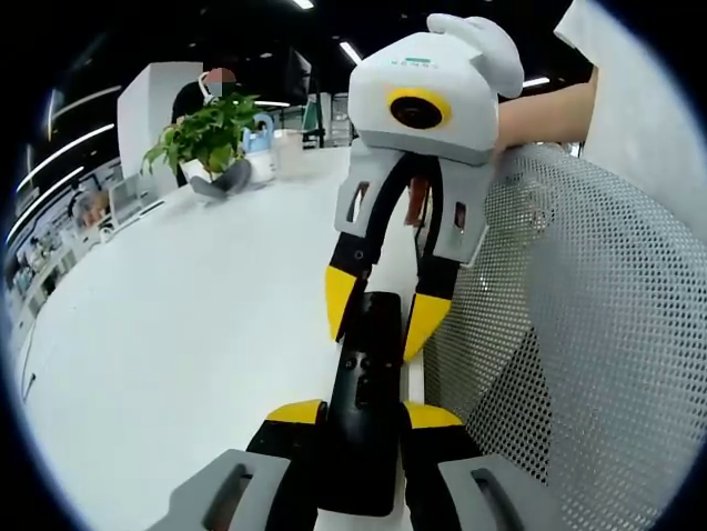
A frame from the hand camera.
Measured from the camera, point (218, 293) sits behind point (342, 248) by 72 millimetres.
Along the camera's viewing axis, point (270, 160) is 570 millimetres out.
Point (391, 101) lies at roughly 79 millimetres from the camera.
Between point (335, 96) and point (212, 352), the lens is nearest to point (212, 352).
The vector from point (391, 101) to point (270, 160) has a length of 591 millimetres.
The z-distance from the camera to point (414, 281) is 213 millimetres.
